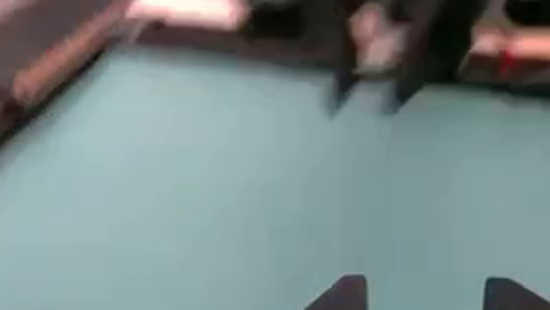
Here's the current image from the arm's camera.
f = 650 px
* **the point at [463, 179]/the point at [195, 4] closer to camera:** point at [463, 179]
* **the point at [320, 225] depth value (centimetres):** 55.0
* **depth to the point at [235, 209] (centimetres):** 57.6
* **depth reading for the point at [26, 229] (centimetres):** 57.7
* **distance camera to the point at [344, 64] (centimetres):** 36.9
